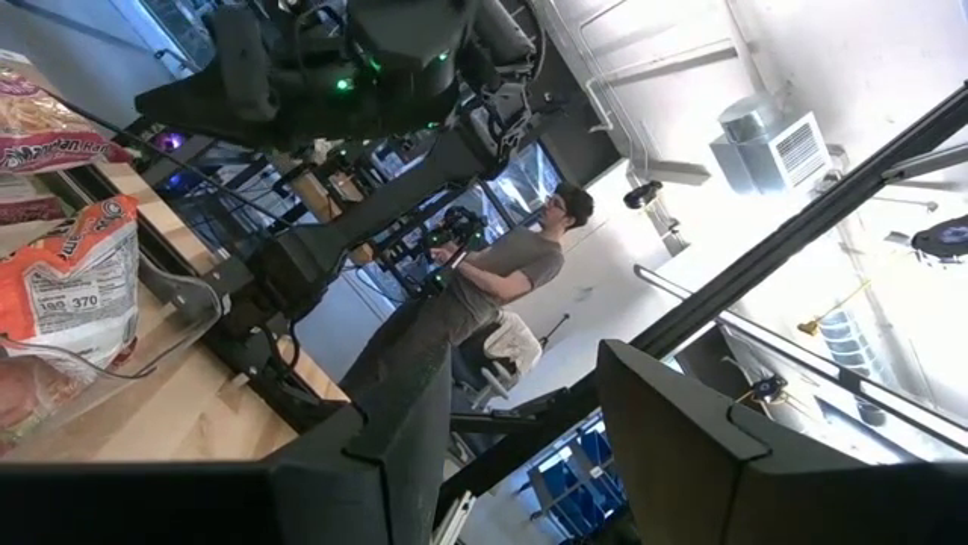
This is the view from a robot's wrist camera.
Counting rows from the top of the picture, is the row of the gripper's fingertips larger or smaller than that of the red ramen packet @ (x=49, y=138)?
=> larger
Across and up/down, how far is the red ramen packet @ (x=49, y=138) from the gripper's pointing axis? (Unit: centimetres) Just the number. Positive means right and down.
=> [-28.3, -3.4]
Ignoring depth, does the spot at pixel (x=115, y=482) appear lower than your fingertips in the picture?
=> yes
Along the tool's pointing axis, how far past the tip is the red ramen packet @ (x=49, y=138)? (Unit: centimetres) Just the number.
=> 21.6
